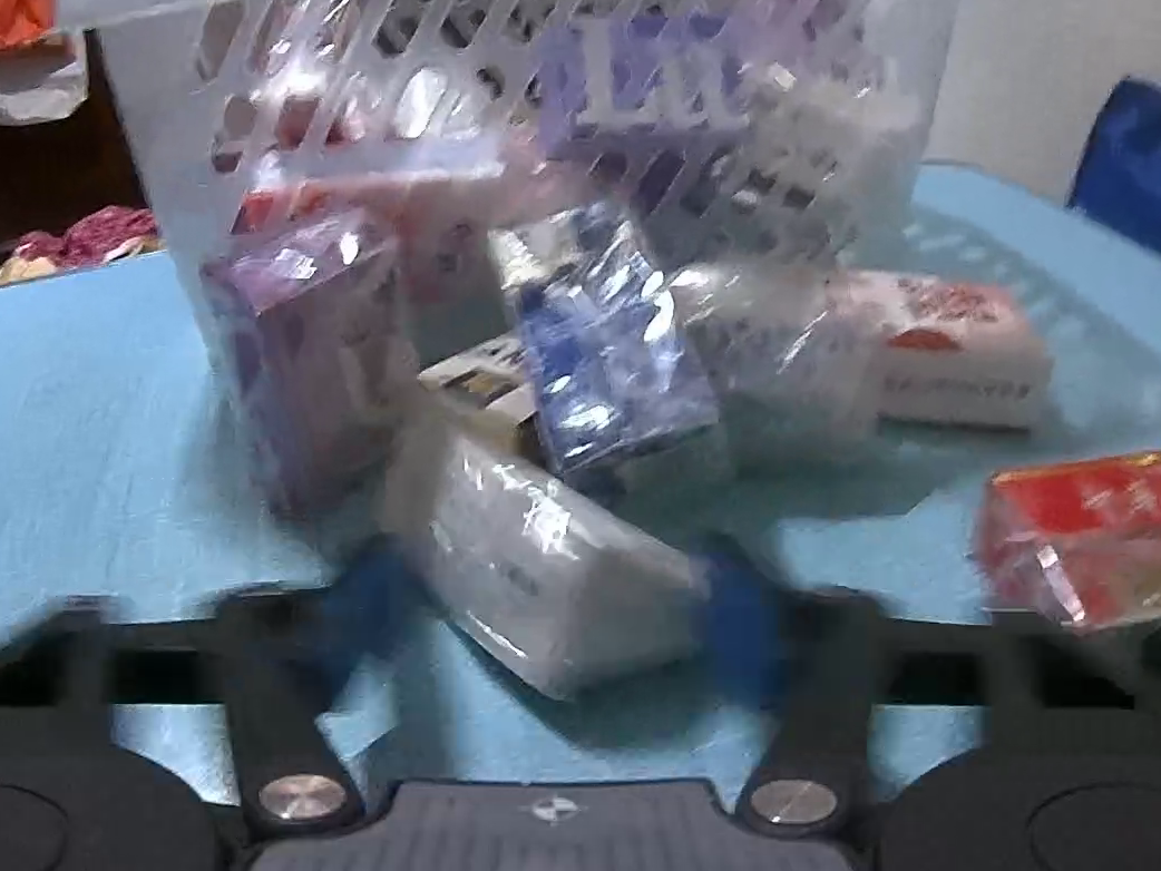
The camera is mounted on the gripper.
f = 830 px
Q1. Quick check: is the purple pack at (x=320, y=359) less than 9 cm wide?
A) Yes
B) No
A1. A) Yes

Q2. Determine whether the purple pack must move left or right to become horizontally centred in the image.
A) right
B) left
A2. A) right

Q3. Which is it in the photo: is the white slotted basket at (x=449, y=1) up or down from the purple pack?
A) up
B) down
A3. A) up

